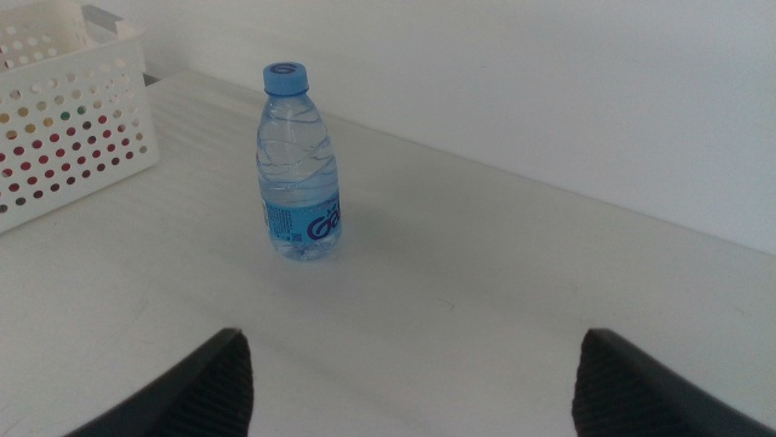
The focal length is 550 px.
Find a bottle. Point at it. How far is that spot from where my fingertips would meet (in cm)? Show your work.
Where the fingertips would meet: pixel (418, 364), depth ≈ 11.9 cm
Bottle: pixel (301, 170), depth ≈ 42.0 cm
Ahead = object depth - fingertip depth = 42.0 - 11.9 = 30.1 cm
Right of the fingertips ≈ -7.3 cm
Down from the fingertips ≈ -6.8 cm
Distance = sqrt(ahead^2 + right^2 + down^2) = sqrt(30.1^2 + (-7.3)^2 + (-6.8)^2) = 31.7 cm
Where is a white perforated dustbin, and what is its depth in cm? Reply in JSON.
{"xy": [67, 111], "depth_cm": 49.7}
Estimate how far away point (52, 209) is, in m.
0.529
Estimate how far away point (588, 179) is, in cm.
56.4
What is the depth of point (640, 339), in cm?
41.6
